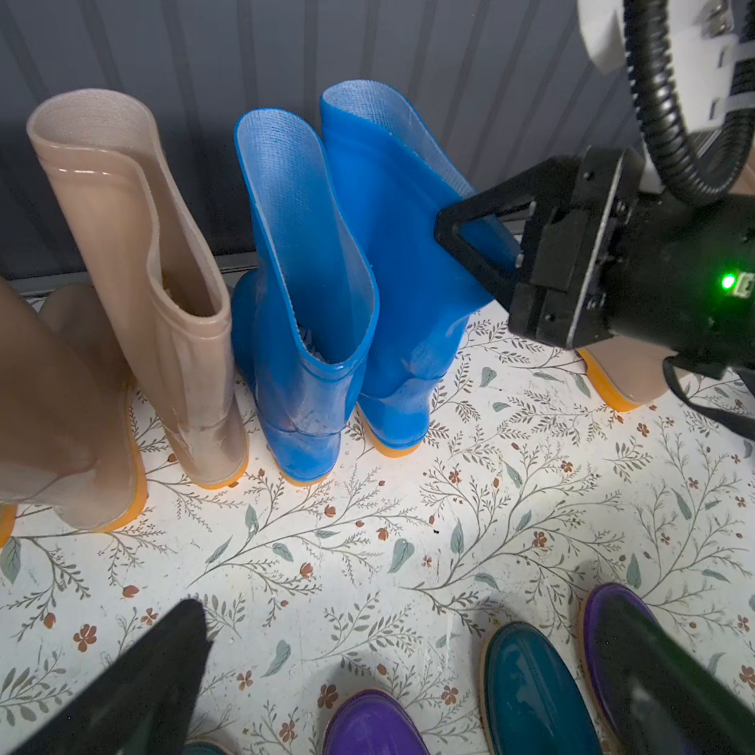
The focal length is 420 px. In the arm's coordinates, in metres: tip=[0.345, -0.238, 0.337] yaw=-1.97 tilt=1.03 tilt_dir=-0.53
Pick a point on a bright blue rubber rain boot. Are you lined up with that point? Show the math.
Bright blue rubber rain boot: at (287, 341)
Going straight down, the gripper lands at: (322, 641)
Offset right in the image ≈ -0.039 m
Offset up in the image ≈ 0.111 m
Image right, in the arm's axes = (cos(yaw), sin(yaw)) = (cos(-1.97), sin(-1.97)) = (-0.389, -0.921)
Image up, in the arm's axes = (-sin(yaw), cos(yaw)) = (0.921, -0.389)
Move = offset right × image right + offset up × image up = -0.039 × (-0.389, -0.921) + 0.111 × (0.921, -0.389) = (0.117, -0.007) m
New position = tip + move = (0.345, -0.238) + (0.117, -0.007) = (0.462, -0.245) m
Distance to move = √(0.117² + (-0.007)²) = 0.117 m
Lined up (within 0.02 m)? 0.117 ≥ 0.02, so no
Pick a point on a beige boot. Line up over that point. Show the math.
Beige boot: at (94, 134)
Going straight down, the gripper lands at: (322, 641)
Offset right in the image ≈ -0.148 m
Offset up in the image ≈ 0.207 m
Image right, in the arm's axes = (cos(yaw), sin(yaw)) = (cos(-1.97), sin(-1.97)) = (-0.389, -0.921)
Image up, in the arm's axes = (-sin(yaw), cos(yaw)) = (0.921, -0.389)
Move = offset right × image right + offset up × image up = -0.148 × (-0.389, -0.921) + 0.207 × (0.921, -0.389) = (0.248, 0.056) m
New position = tip + move = (0.345, -0.238) + (0.248, 0.056) = (0.593, -0.182) m
Distance to move = √(0.248² + 0.056²) = 0.254 m
Lined up before the move (within 0.02 m)? 0.254 ≥ 0.02, so no
